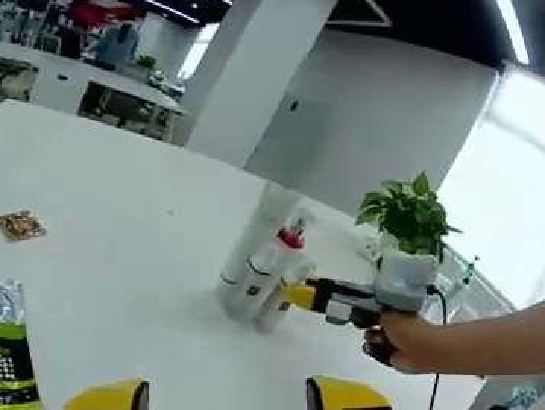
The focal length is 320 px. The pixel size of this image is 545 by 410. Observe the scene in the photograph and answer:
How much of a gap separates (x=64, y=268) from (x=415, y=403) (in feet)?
1.942

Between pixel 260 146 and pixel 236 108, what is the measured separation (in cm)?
115.1

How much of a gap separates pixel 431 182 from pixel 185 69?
4660 millimetres

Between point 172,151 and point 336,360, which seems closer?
point 336,360

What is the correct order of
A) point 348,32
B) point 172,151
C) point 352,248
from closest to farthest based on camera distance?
point 172,151 < point 352,248 < point 348,32

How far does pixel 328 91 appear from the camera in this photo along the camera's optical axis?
135.04 inches

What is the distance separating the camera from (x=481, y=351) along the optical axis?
11.63 inches

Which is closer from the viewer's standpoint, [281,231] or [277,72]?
[281,231]

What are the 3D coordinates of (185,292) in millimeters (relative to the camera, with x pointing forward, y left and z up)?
(412, 116, -118)

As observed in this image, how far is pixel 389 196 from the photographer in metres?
1.167

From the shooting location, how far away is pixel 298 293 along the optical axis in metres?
0.408

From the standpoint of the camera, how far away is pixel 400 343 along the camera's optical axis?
1.146 feet

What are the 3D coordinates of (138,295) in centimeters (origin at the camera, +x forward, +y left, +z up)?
(35.3, 16.0, -10.9)

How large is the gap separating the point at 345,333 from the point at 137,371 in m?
0.404

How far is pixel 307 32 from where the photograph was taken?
8.966ft

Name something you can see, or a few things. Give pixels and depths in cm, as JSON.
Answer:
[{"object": "potted plant", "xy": [404, 216], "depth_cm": 105.8}, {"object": "small brown packet", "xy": [20, 225], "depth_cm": 32.3}, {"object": "white round table", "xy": [148, 187], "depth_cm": 66.5}]

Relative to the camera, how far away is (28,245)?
1.001 ft

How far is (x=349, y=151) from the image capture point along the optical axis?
120.52 inches
